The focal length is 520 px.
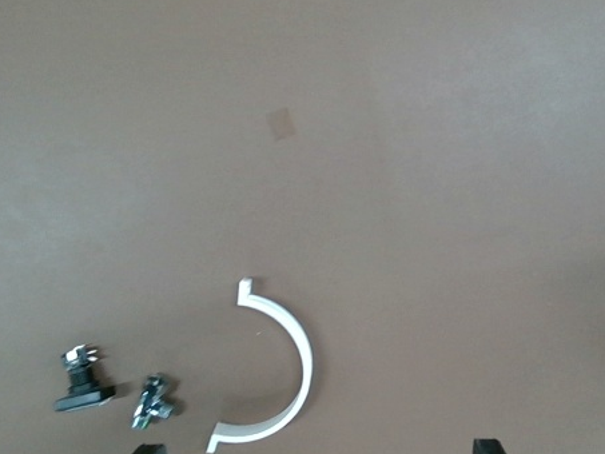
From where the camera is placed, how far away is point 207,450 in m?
0.557

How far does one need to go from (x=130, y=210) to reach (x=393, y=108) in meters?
0.296

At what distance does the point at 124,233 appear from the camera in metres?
0.570

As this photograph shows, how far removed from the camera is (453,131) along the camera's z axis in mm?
535

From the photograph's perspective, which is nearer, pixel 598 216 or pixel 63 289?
pixel 598 216

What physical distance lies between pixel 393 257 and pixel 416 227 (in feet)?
0.130

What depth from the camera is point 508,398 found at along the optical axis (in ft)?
1.790

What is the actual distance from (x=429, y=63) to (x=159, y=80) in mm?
278

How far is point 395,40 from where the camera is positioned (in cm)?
53.5

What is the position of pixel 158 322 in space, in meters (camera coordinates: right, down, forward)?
(-0.155, 0.104, 0.573)

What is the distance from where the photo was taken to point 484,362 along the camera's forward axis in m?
0.546

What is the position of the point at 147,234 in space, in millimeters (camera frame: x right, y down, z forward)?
(-163, 9, 568)

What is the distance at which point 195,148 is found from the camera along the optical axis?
1.832ft

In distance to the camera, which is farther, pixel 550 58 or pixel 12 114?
pixel 12 114

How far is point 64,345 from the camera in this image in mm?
582

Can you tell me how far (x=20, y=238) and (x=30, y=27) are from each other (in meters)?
0.216

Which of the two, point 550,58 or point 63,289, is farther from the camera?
point 63,289

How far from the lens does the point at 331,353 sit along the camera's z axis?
55.9 centimetres

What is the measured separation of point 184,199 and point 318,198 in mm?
141

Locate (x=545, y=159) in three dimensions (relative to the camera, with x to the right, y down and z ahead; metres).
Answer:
(0.257, -0.072, 0.529)

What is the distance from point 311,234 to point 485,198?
188 mm
